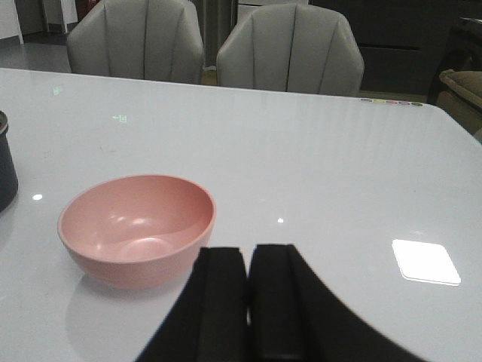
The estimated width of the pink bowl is 12 centimetres.
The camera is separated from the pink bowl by 37 centimetres.
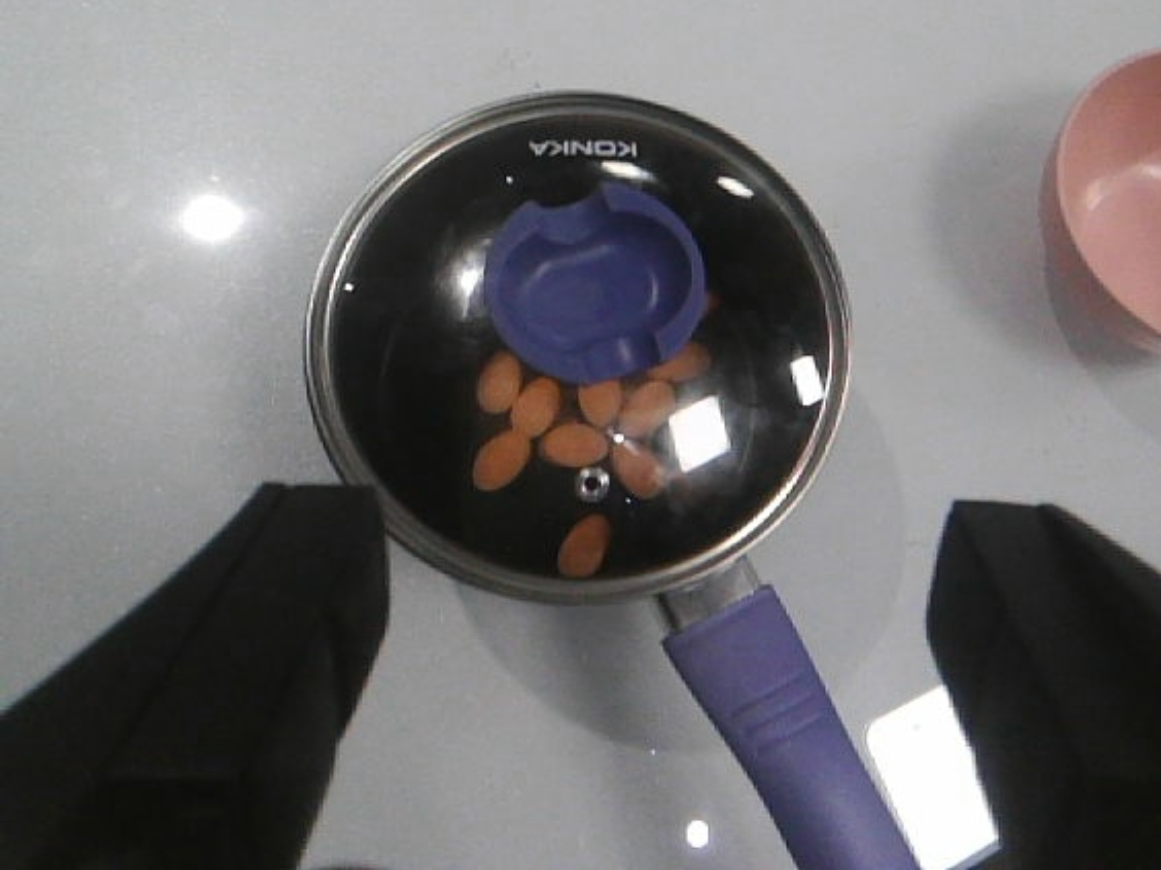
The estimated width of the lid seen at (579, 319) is 17 centimetres.
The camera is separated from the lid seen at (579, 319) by 28 centimetres.
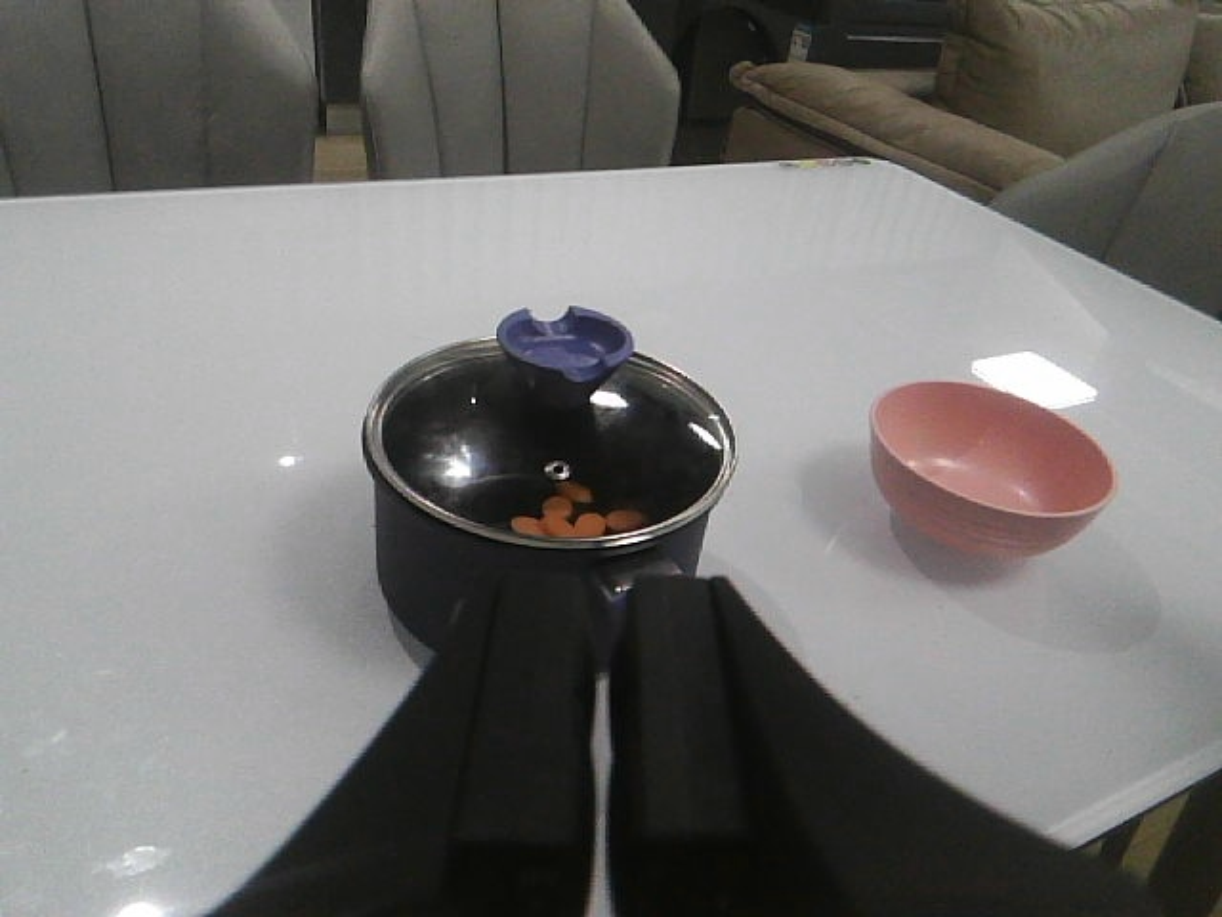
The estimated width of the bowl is 12 centimetres.
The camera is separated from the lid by 43 centimetres.
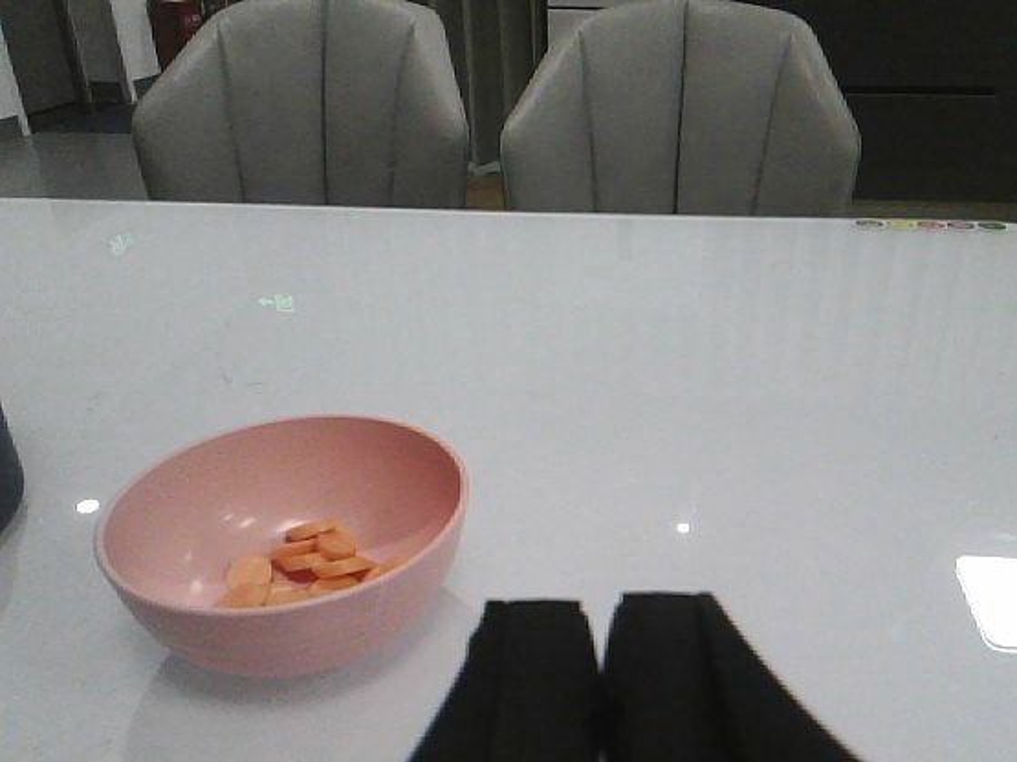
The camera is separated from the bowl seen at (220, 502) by 37 centimetres.
